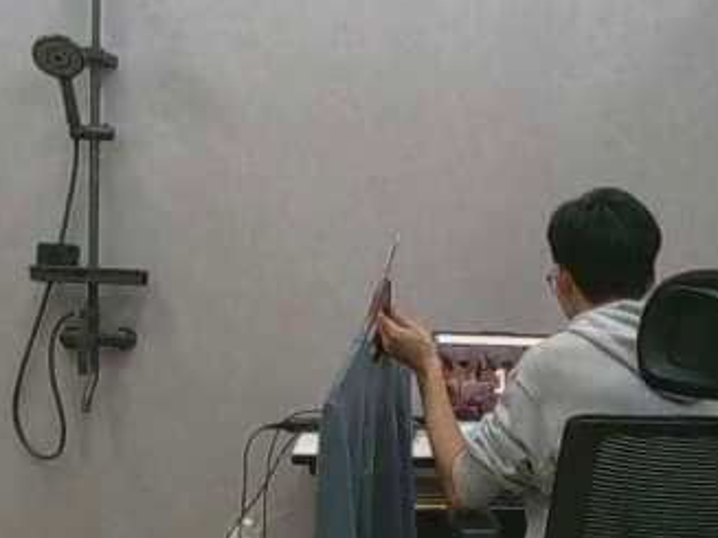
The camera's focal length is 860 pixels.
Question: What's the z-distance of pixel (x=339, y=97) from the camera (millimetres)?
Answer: Approx. 2395 mm

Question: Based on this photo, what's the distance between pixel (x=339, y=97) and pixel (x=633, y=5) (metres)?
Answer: Approx. 0.844 m

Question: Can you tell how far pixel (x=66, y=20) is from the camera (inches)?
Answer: Approx. 94.9 in

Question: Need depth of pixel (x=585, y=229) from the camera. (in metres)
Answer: Approx. 1.424 m

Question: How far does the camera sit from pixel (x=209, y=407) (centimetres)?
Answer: Approx. 237.4 cm

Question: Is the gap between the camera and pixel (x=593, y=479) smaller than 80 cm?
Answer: No

